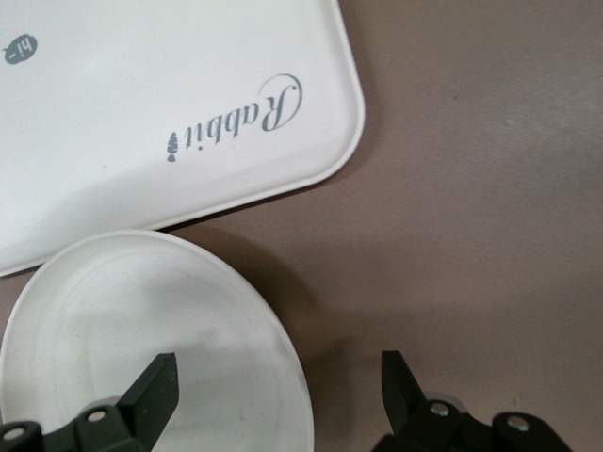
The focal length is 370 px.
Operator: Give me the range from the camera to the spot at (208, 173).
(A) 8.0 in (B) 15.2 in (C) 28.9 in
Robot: (A) 8.0 in
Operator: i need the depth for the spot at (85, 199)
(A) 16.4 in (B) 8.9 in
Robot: (B) 8.9 in
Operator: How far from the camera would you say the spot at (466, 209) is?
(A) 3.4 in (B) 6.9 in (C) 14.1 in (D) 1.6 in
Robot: (B) 6.9 in
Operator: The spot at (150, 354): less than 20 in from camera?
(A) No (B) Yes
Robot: (B) Yes
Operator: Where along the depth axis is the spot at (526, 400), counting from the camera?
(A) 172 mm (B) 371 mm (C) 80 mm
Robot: (A) 172 mm
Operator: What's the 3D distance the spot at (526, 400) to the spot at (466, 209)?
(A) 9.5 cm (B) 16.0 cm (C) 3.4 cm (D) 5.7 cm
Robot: (A) 9.5 cm
